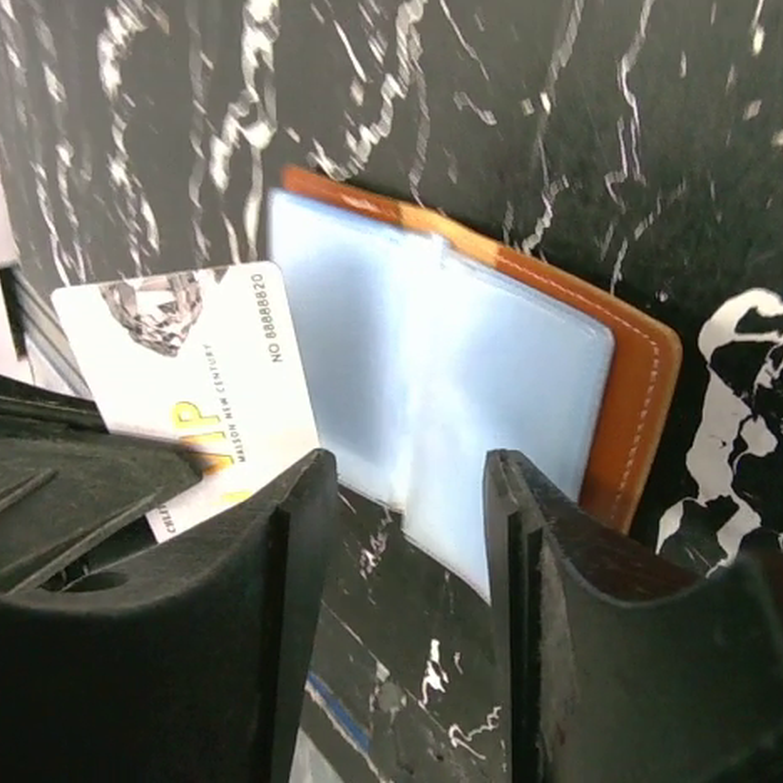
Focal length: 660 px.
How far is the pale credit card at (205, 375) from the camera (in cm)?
17.4
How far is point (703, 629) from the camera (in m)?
0.045
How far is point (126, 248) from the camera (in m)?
0.365
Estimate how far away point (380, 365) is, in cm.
20.1
